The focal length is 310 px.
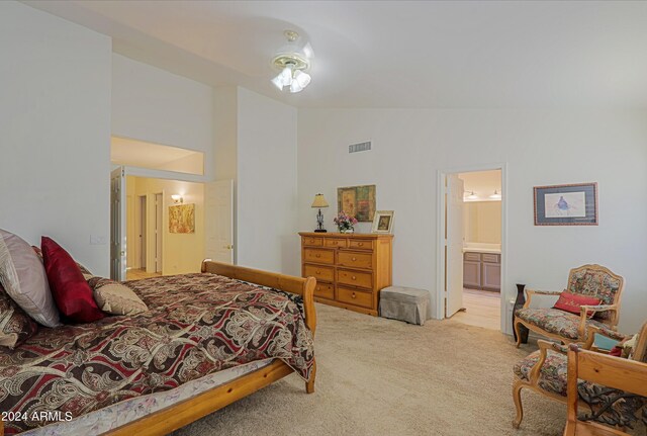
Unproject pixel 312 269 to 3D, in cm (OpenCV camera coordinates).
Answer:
(-17, 85, 516)

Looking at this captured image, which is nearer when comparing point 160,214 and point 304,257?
point 304,257

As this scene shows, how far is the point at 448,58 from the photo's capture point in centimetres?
288

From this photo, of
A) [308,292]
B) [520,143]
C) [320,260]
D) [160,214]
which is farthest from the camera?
[160,214]

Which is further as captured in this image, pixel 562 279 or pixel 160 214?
pixel 160 214

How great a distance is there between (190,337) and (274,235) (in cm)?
386

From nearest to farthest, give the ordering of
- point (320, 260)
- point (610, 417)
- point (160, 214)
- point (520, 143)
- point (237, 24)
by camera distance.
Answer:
point (610, 417) → point (237, 24) → point (520, 143) → point (320, 260) → point (160, 214)

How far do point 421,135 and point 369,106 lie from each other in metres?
0.95

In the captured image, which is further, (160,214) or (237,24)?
(160,214)

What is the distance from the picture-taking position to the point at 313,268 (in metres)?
5.15

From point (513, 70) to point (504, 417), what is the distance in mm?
2843

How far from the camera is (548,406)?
7.36ft

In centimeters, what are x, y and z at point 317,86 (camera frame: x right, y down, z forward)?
(-8, -184, 439)

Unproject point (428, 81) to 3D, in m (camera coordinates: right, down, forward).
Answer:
(1.17, -1.52, 3.50)

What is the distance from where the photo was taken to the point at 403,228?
4.66m

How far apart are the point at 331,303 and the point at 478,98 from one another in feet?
11.4

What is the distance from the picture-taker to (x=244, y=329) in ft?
6.52

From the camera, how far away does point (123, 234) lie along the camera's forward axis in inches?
158

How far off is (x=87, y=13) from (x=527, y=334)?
5.79 metres

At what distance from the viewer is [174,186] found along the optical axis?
23.4 feet

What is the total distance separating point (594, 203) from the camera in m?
3.26

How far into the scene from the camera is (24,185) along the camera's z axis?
3191mm

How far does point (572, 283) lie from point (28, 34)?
20.2 ft
